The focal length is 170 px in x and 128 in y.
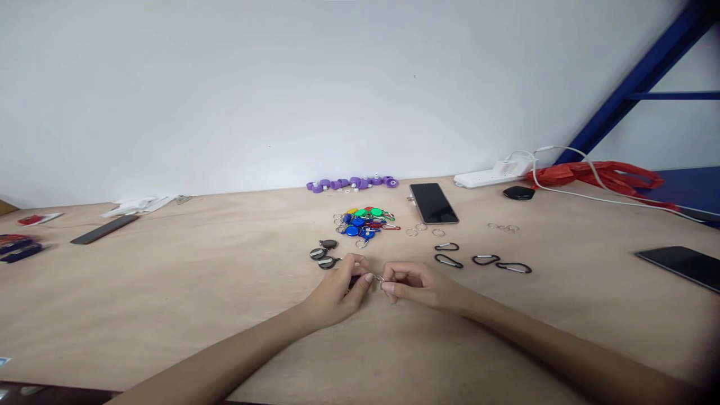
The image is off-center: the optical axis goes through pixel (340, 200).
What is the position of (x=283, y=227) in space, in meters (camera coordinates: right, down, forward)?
(-0.153, 0.096, 0.469)

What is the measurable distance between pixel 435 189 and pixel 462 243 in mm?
199

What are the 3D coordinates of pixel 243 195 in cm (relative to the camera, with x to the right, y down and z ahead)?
(-38.9, -2.6, 69.7)

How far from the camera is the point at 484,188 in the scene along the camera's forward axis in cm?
51.2

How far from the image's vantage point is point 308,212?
0.520 meters

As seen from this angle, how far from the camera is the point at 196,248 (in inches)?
17.54

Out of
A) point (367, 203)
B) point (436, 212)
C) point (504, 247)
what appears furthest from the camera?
point (367, 203)

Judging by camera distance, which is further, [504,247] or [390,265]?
[504,247]

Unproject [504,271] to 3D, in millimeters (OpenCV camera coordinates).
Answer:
(274, 157, 291)

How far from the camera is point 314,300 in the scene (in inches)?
9.10

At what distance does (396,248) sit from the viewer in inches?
14.18

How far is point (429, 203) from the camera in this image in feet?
1.448

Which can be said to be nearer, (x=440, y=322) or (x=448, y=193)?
(x=440, y=322)

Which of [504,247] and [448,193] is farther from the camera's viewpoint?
[448,193]

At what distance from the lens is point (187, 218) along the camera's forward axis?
0.585 metres

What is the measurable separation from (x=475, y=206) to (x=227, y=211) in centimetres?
73.7

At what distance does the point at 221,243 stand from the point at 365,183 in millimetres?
468

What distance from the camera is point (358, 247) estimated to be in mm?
377

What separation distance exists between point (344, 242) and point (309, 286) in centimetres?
12.9

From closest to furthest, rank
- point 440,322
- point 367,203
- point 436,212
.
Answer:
point 440,322
point 436,212
point 367,203

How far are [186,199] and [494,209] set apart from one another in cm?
106.5

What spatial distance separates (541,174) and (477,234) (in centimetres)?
30.6

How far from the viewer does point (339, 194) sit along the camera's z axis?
1.959ft
